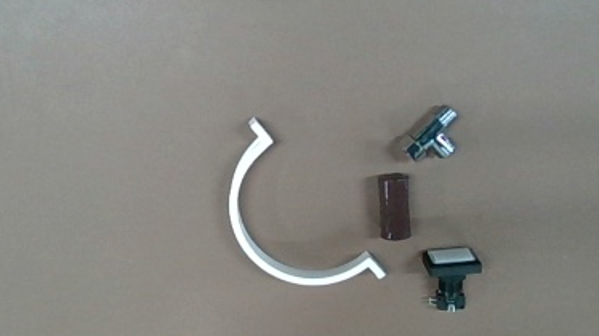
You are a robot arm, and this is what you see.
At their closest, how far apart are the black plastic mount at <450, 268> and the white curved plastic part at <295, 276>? 4.0 cm
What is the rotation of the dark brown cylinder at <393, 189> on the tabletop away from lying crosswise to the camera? 85°
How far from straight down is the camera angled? 11°
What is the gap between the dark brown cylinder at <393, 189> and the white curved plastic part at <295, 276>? 2.0 cm
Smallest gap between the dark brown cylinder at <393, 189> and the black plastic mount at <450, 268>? 2.9 cm
